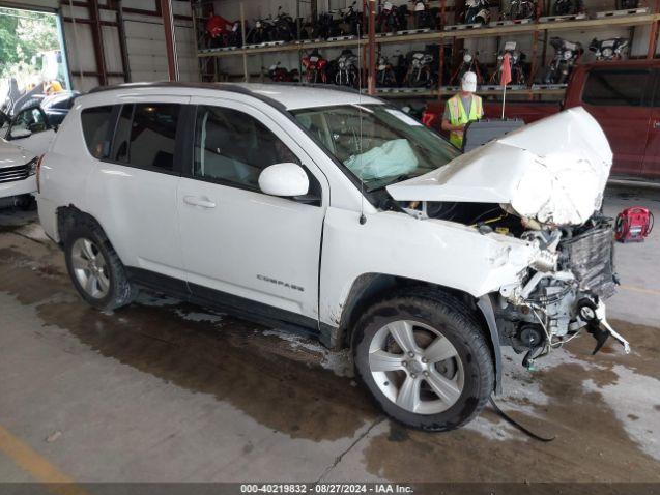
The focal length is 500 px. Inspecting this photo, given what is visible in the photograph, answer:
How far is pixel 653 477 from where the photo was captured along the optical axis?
237 cm

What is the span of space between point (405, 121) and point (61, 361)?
9.82 ft

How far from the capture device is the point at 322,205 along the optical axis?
2.70 meters

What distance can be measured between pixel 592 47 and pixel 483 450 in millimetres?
9767

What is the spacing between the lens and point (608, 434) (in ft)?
8.78

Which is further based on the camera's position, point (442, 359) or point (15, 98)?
point (15, 98)

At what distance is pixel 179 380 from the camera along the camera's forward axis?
323 centimetres

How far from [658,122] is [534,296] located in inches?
264

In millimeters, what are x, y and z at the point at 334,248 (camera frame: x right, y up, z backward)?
(22, -3, -2666)

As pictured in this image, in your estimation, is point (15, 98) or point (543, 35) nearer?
point (543, 35)

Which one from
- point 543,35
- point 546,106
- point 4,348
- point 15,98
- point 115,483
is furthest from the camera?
point 15,98

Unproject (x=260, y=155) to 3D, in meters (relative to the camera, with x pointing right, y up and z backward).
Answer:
(-0.41, 0.55, -2.98)

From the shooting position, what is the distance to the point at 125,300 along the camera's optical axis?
4.11 meters

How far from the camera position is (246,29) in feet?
53.6

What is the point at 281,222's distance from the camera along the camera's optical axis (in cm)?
282

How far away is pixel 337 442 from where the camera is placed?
8.67 ft

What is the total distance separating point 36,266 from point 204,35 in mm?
13321

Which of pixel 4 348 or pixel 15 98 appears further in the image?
pixel 15 98

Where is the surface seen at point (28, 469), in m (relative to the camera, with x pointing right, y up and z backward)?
(-1.50, -1.11, -2.50)

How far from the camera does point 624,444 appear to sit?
8.52 ft

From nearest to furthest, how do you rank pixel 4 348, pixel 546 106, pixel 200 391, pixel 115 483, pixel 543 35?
pixel 115 483, pixel 200 391, pixel 4 348, pixel 546 106, pixel 543 35

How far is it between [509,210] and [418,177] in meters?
0.55

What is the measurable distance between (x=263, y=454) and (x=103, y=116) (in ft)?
9.14
